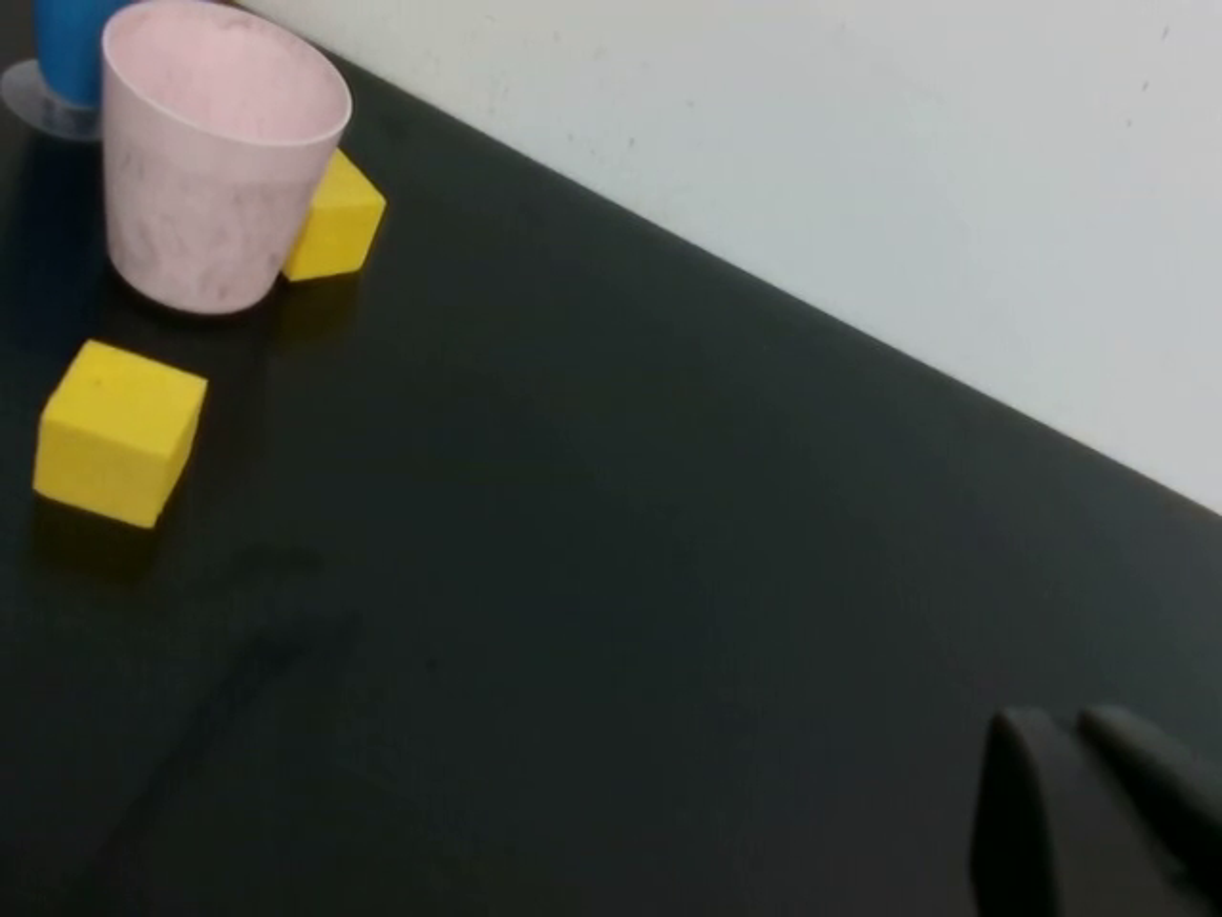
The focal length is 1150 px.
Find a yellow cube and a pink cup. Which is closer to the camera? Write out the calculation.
Yellow cube: at (121, 419), depth ~ 35.1 cm
Pink cup: at (226, 113), depth ~ 46.1 cm
Compare the depths: 35.1 < 46.1
Closer: yellow cube
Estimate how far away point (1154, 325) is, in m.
0.628
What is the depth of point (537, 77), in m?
0.613
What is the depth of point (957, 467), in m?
0.610
